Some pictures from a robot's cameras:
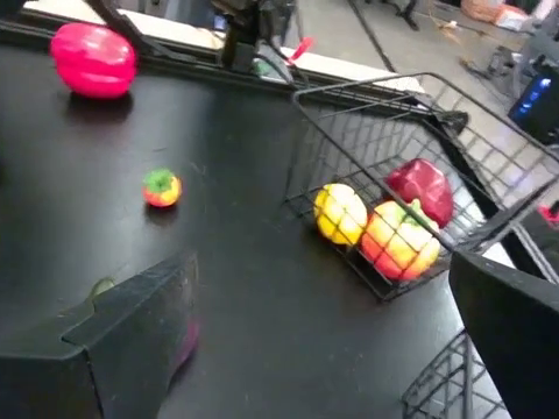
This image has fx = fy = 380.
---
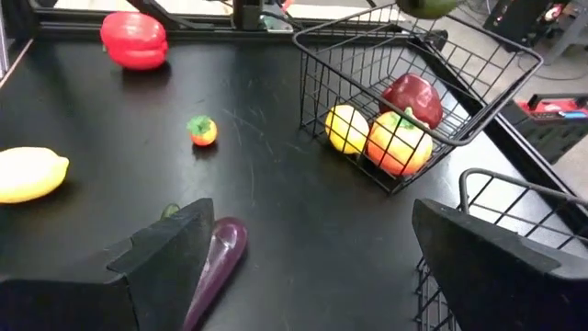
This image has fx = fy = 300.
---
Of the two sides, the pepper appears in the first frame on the right.
